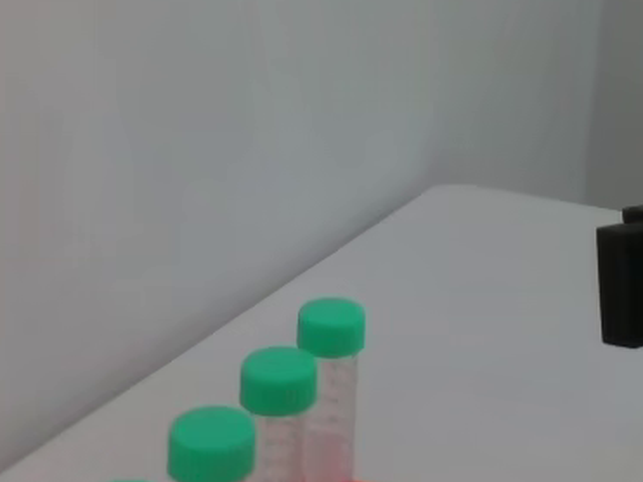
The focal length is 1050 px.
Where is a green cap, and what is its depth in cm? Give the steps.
Pixel: (212, 441)
Edges: (168, 448), (253, 448)
Apparent size = 253 - 168 = 85 px
Actual size ≈ 2.0 cm
Distance from the camera = focal length × actual size / apparent size = 1050 × 2.0 / 85 = 24.7 cm
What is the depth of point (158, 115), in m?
0.51
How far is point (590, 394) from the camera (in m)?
0.52
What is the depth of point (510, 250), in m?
0.70
